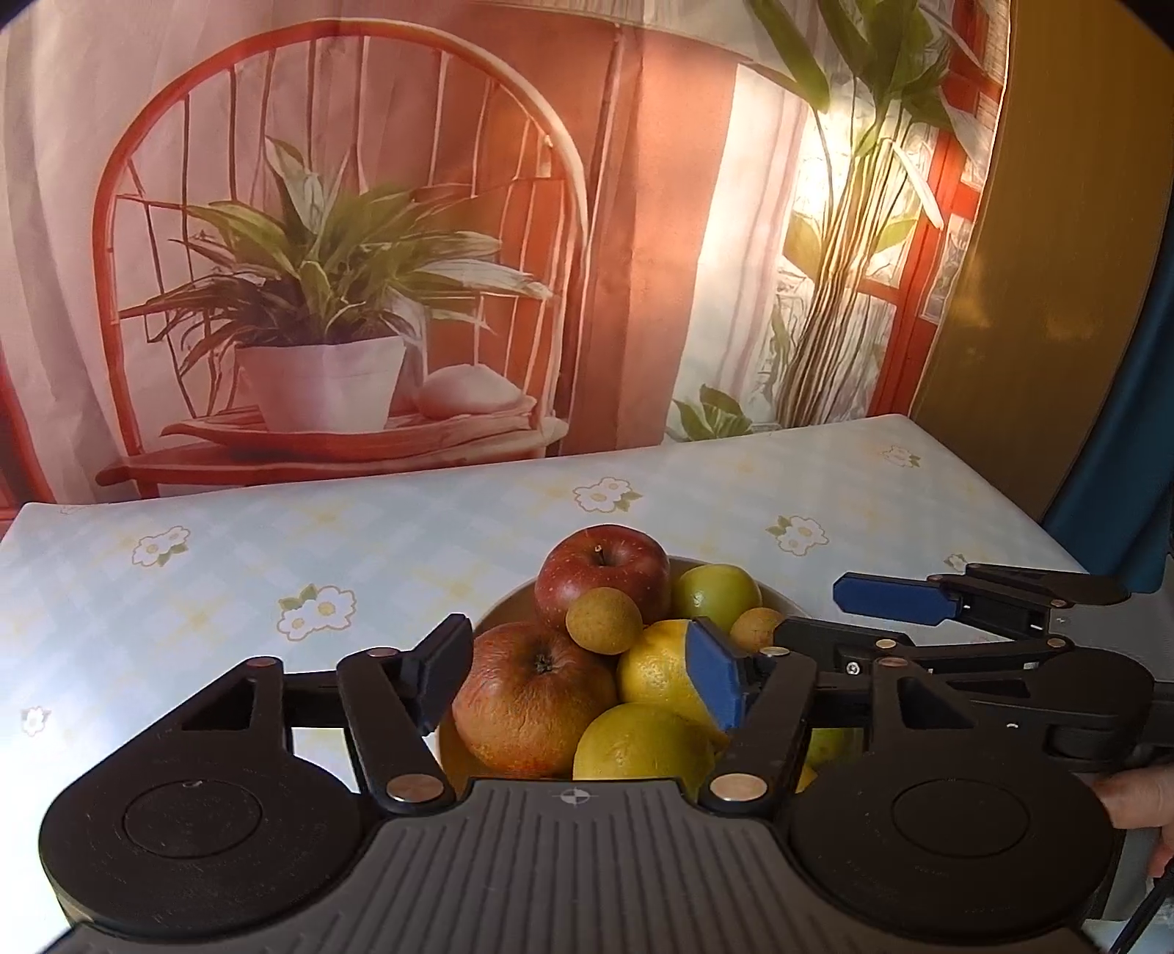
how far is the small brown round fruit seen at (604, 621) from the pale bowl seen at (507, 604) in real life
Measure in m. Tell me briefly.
Roughly 0.068m in a straight line.
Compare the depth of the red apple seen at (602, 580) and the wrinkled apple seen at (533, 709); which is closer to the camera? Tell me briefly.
Looks like the wrinkled apple.
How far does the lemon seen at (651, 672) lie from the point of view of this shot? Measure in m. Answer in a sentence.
I'd estimate 0.193m.
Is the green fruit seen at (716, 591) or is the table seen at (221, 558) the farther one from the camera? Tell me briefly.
Farther: the table
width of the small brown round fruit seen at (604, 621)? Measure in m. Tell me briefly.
About 0.029m.
